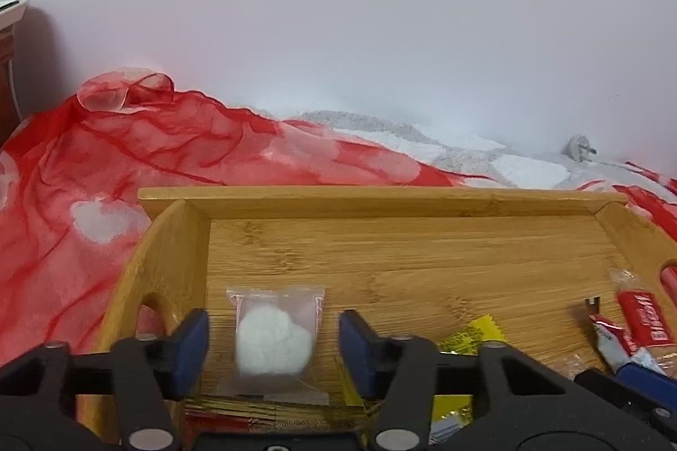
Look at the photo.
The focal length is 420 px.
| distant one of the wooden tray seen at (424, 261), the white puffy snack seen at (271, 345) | the wooden tray |
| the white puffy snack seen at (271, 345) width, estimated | 3.2 centimeters |
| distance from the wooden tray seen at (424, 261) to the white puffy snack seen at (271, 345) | 11.0 centimeters |
